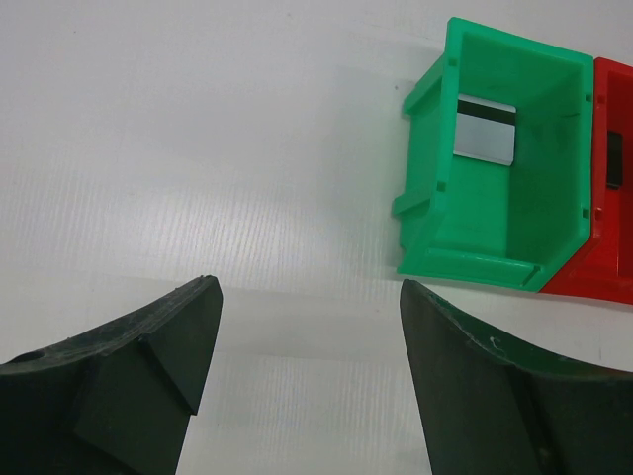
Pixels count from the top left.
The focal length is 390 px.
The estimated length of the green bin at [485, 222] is 18 centimetres.
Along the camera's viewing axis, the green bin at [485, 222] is 34 centimetres out.
